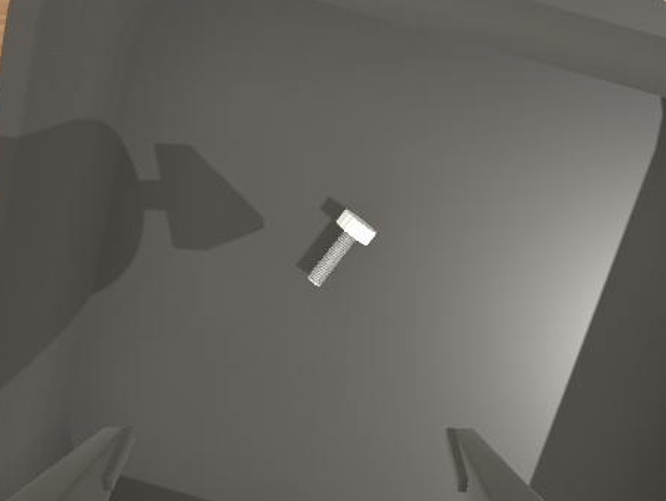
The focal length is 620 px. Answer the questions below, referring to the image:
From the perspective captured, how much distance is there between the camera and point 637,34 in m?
0.16

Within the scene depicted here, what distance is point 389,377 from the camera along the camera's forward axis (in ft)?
0.80

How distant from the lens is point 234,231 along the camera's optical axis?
0.785 feet

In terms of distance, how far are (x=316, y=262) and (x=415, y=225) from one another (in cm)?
4.0

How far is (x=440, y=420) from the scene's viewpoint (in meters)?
0.25

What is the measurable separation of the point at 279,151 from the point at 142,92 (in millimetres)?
56

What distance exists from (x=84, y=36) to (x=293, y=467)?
0.18m

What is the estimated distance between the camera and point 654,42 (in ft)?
0.52

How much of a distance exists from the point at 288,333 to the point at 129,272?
0.221ft

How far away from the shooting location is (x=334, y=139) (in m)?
0.23

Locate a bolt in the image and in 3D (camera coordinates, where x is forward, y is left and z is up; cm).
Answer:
(343, 244), at (22.7, -0.4, 0.2)

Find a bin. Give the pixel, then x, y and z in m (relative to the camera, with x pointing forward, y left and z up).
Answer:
(486, 284), at (0.236, -0.059, -0.013)

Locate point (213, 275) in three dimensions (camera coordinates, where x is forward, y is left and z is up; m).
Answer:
(0.243, 0.047, -0.010)

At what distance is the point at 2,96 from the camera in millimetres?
166

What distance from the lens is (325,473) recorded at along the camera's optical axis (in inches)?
9.97

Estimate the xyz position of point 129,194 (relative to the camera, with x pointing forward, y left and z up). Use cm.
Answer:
(24.0, 7.9, 2.1)
